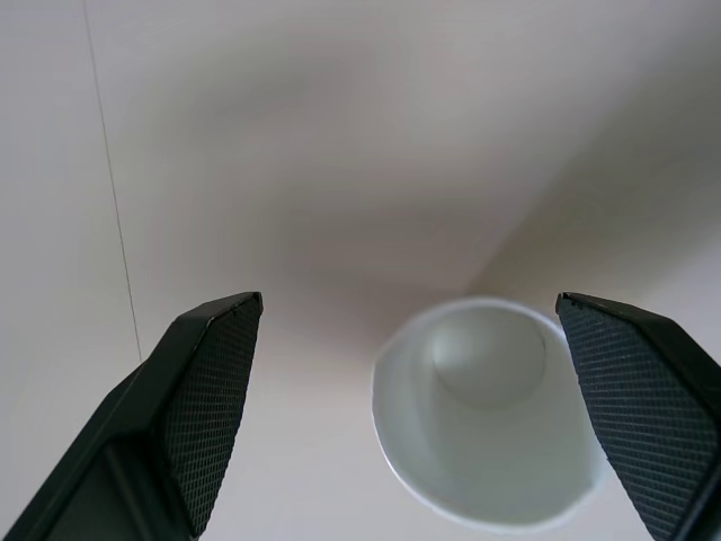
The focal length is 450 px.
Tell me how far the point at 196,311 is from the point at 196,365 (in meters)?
0.02

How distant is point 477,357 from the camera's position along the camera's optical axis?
0.672 ft

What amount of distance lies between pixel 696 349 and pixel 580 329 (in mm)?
26

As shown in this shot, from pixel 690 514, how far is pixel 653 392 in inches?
0.67

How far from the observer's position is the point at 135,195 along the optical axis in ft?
0.90

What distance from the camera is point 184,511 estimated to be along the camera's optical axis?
0.06 metres

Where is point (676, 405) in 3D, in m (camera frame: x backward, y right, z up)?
(-0.065, 0.047, -0.020)

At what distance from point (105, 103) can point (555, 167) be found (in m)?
0.26

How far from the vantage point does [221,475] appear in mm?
77

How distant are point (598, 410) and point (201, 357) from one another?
0.07m

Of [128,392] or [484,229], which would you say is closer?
[128,392]

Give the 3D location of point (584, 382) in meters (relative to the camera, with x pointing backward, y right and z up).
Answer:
(-0.093, 0.047, -0.023)

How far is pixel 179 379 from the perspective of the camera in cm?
6.2

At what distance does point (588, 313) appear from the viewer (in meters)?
0.09

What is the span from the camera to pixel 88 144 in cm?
27.9

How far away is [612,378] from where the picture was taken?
0.08m

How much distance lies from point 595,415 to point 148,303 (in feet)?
0.87

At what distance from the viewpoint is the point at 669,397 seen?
6.6 cm

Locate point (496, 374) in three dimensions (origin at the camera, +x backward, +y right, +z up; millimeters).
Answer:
(-202, 62, -46)
